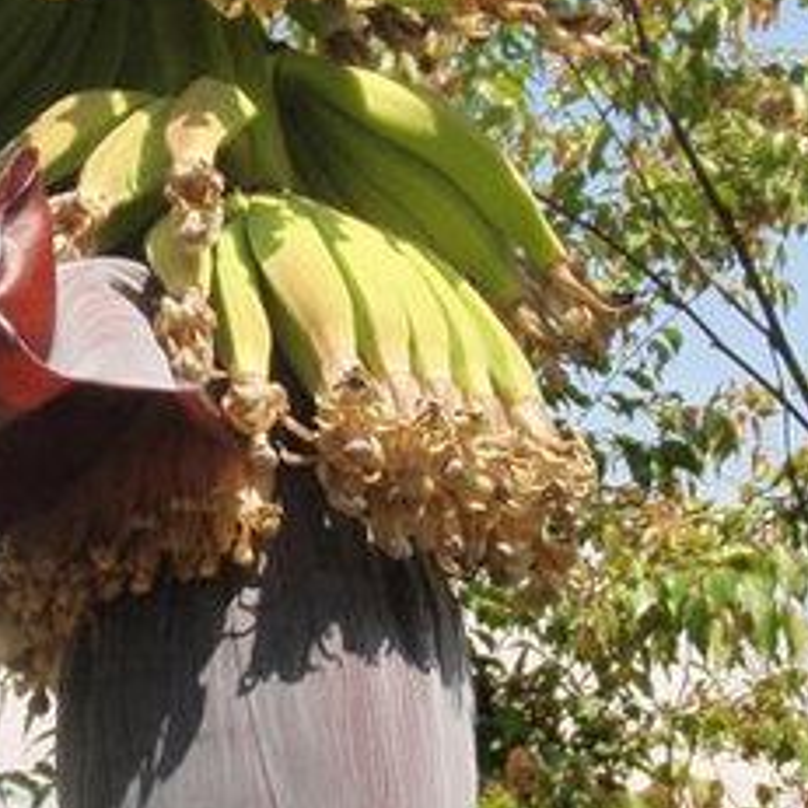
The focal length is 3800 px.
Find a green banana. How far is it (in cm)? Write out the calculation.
Location: (431, 145)
Edges: (281, 50), (561, 243)
Apparent span = √((561 - 281)² + (243 - 50)²) = 340 px
True span ≈ 9.6 cm
Depth = focal length × true span / apparent span = 3800 × 9.6 / 340 = 107.3 cm
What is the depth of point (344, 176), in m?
1.11
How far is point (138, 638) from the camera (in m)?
0.97
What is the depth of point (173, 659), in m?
0.96
